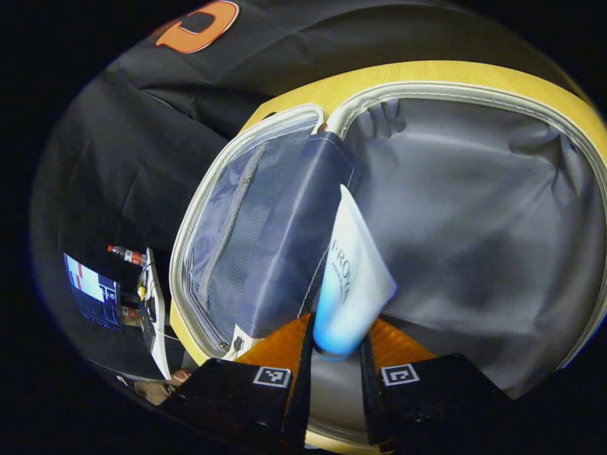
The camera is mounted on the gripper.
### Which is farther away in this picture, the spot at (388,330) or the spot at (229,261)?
spot at (229,261)

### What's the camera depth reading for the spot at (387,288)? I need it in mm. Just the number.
67

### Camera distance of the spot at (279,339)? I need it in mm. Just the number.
94

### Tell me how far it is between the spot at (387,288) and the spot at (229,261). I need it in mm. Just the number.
170

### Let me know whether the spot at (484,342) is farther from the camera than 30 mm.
Yes

